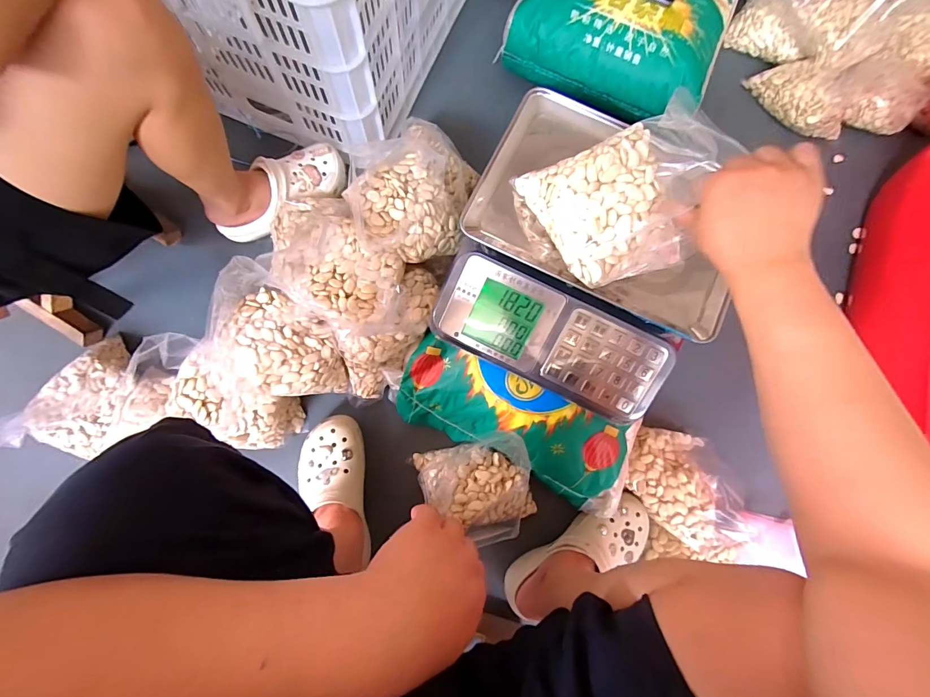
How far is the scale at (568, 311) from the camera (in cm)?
53.1
